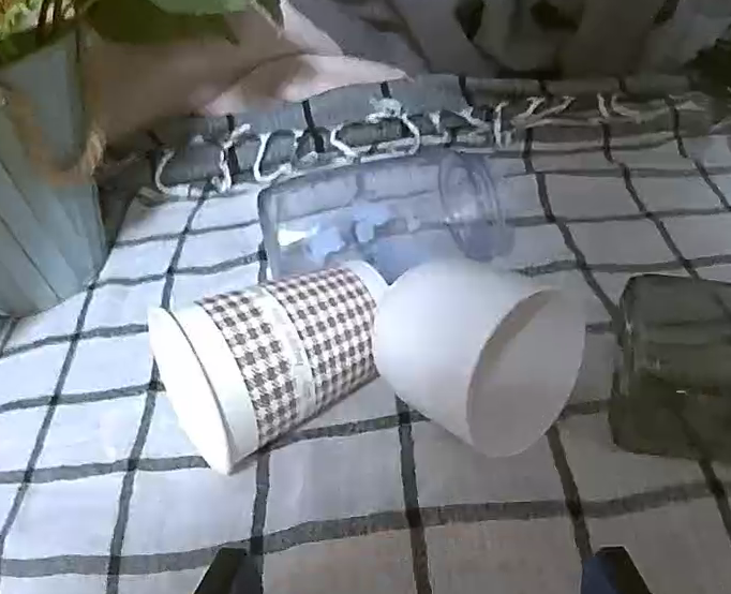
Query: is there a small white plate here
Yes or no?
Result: No.
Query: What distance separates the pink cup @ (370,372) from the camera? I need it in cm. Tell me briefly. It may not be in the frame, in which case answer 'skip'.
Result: skip
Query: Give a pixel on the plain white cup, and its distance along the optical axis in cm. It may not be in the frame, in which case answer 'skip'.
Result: (482,356), 21.9 cm
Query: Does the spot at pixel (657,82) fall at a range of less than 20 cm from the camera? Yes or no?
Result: No.
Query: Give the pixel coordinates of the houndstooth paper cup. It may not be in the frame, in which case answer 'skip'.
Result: (268,361)
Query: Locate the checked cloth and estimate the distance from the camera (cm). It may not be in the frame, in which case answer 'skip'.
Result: (643,522), 21.9 cm
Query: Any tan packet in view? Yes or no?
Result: No.
